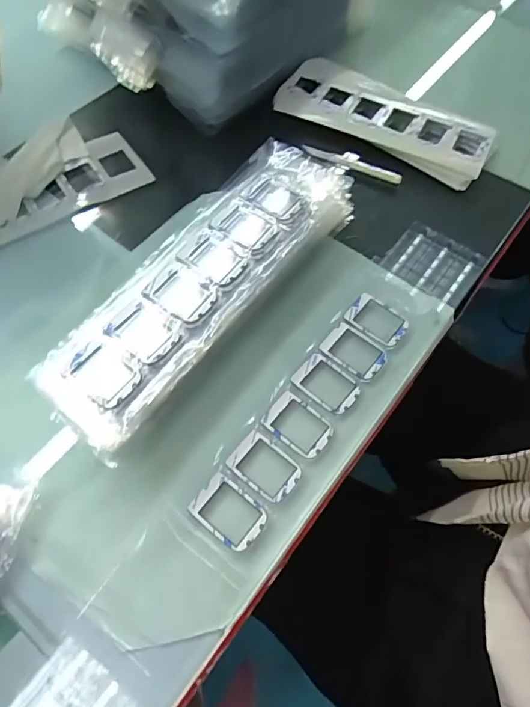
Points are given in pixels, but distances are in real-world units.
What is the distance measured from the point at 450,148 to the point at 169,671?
54.8 cm

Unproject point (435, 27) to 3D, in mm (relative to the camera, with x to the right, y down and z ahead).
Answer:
(282, -539, 795)

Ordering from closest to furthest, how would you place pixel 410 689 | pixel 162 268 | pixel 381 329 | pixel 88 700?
pixel 88 700
pixel 162 268
pixel 381 329
pixel 410 689

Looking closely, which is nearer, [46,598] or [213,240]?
[46,598]

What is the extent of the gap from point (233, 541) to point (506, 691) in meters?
0.214

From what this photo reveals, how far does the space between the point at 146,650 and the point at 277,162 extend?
1.285 feet

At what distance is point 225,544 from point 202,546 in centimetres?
1.6

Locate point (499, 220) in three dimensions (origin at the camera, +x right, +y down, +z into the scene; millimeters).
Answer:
(247, -140, 505)

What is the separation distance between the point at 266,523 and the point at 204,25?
0.444m

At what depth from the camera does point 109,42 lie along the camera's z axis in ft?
1.679

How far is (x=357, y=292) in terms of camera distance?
45.2cm

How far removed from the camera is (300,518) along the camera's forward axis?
1.142ft

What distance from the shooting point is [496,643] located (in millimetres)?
342

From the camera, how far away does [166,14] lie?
45.6 cm

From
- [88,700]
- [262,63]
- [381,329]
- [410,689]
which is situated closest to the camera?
[88,700]

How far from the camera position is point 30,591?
1.058 ft

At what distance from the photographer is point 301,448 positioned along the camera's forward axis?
36.4cm

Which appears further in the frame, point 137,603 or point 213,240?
point 213,240

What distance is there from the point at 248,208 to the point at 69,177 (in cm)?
21.5

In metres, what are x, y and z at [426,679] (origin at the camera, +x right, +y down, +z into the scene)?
(0.166, 0.335, 0.493)

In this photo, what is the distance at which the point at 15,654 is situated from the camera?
0.305 m

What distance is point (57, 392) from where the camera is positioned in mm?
324

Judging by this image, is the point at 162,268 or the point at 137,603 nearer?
the point at 137,603
